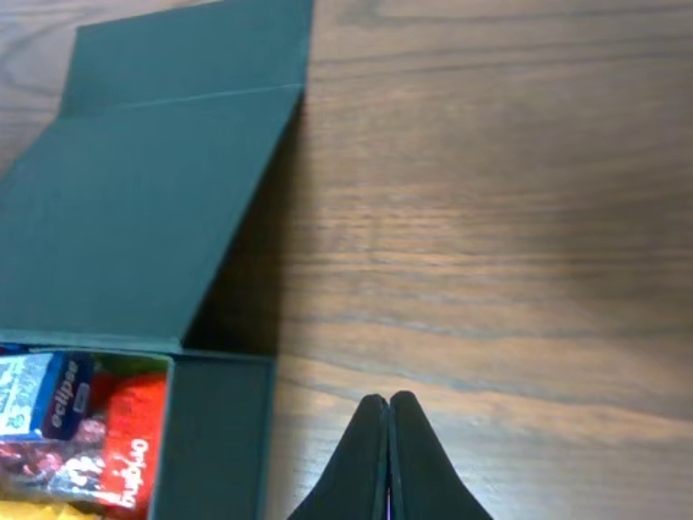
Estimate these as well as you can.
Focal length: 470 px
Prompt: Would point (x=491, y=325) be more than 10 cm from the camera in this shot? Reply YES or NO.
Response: YES

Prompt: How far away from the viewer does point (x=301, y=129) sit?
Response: The depth is 29 cm.

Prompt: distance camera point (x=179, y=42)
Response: It's roughly 34 cm from the lens.

